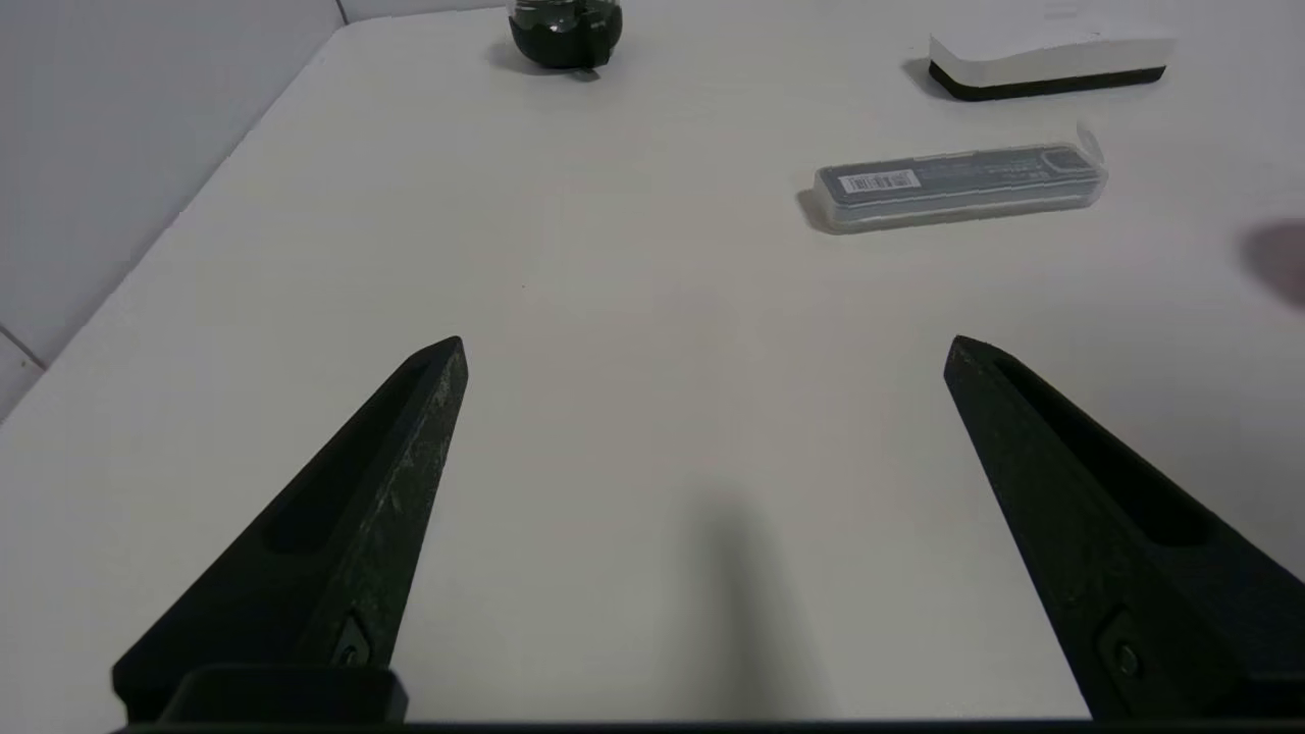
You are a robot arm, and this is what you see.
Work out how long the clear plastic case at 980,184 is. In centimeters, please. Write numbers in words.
thirteen centimetres

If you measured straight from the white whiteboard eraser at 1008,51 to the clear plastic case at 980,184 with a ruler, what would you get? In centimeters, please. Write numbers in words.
twelve centimetres

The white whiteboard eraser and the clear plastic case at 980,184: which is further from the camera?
the white whiteboard eraser

